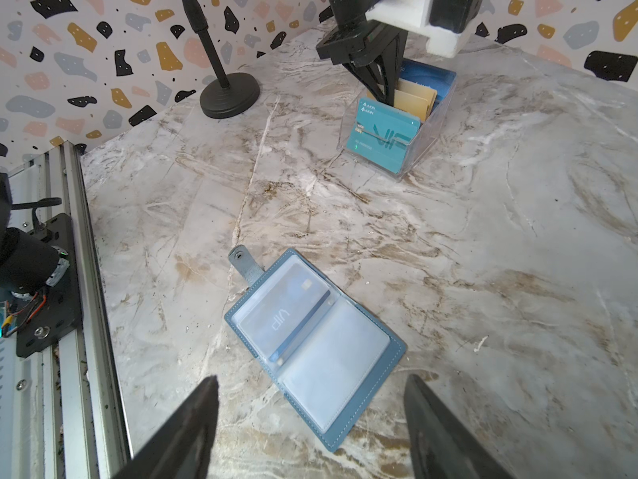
Tell me how far into the scene the card holder at [316, 344] sits, measured from the camera. I need it in cm. 25.4
How far is the card holder at [316, 344] located from the table at [514, 248]? I need it in cm. 22.0
Checking: how far is the point at [253, 422] from my camera right now? I need it in cm. 23.8
Check which of the table at [514, 248] and the point at [436, 123] is farther from the camera. point at [436, 123]
